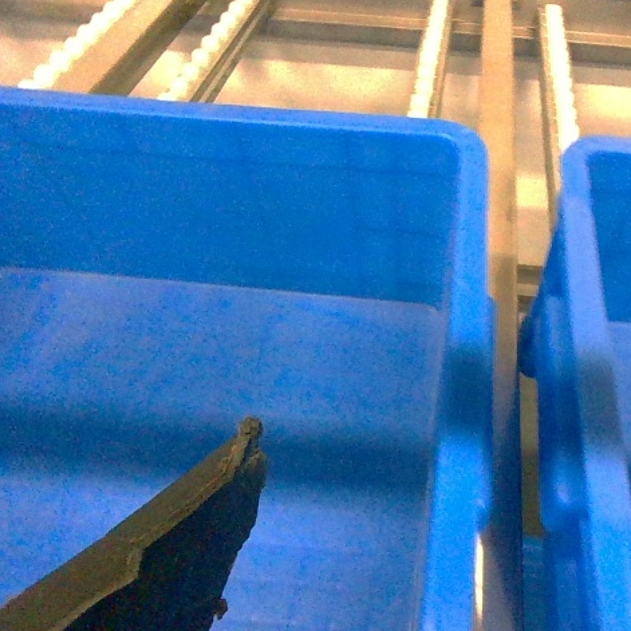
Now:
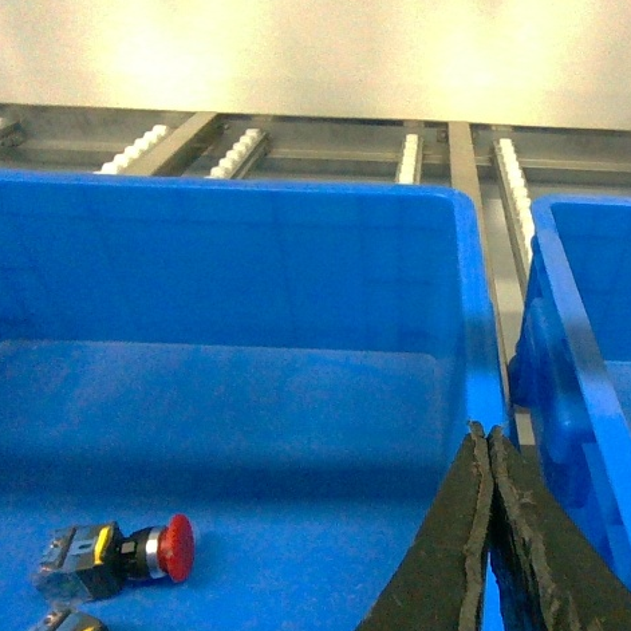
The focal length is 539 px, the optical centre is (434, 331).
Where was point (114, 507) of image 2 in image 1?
[88, 474]
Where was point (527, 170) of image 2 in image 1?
[575, 47]
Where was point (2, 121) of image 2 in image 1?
out of view
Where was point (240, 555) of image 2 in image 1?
hidden
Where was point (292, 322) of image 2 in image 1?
[276, 265]
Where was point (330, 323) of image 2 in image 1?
[318, 269]
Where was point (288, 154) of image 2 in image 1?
[295, 16]
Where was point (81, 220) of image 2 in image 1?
[11, 144]
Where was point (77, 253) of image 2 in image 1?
[17, 181]
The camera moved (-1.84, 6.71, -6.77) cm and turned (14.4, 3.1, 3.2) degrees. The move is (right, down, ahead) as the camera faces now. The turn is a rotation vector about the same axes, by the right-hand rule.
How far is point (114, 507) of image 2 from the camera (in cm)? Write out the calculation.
In image 1: (88, 474)
Lens distortion: small
Corrected for the turn = (88, 474) rotated by (-14.4, -3.1, -3.2) degrees = (15, 667)
Parallax in y = 667 - 507 = 160 px
Pixels from centre = 667 - 331 = 336 px
Depth = (focal length * move down - pixels from centre * move ahead) / parallax = (539 * 6.71 - 336 * (-6.77)) / 160 = (3616.69 - (-2274.72)) / 160 = 5891.41 / 160 = 36.8 cm
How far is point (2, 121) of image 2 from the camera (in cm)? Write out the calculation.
In image 1: out of view, so can't triangulate
Depth ~ 97.1 cm
